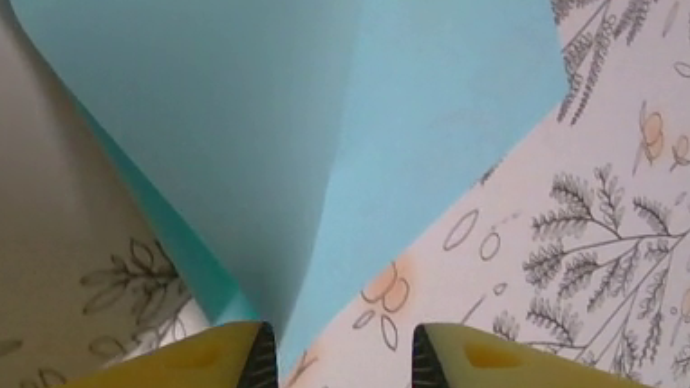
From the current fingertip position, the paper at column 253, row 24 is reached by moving 1.3 centimetres to the left, 3.6 centimetres up and 3.0 centimetres forward.
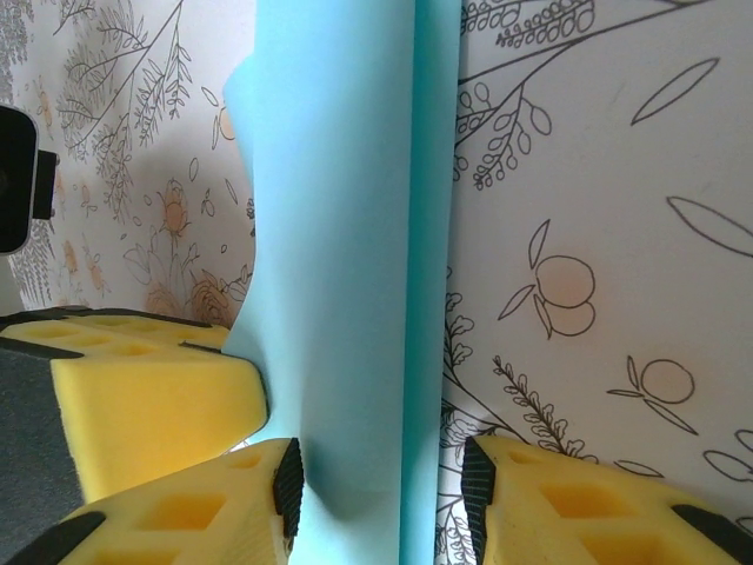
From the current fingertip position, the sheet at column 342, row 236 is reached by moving 0.8 centimetres to the left, 4.4 centimetres up and 0.9 centimetres forward.
